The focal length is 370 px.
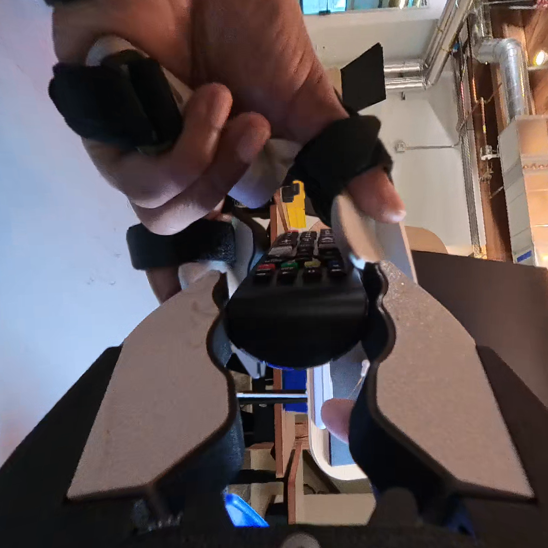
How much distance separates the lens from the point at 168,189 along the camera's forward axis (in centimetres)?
13.3

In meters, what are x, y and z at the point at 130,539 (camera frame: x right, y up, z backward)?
(-0.020, -0.038, -0.051)

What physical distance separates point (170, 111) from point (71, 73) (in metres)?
0.028

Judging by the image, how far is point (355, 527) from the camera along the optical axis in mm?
50

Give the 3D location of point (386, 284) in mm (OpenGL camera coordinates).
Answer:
(35, -4, -112)

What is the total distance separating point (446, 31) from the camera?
4286 mm

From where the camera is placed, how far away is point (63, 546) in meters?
0.054

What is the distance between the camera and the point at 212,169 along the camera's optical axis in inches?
5.43

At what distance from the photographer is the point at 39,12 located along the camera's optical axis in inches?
9.28

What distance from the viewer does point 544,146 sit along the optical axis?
307.1 centimetres

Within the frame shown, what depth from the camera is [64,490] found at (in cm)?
6.2

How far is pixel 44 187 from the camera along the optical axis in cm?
22.7

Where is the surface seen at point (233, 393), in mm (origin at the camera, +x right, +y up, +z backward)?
(-8, -26, -77)
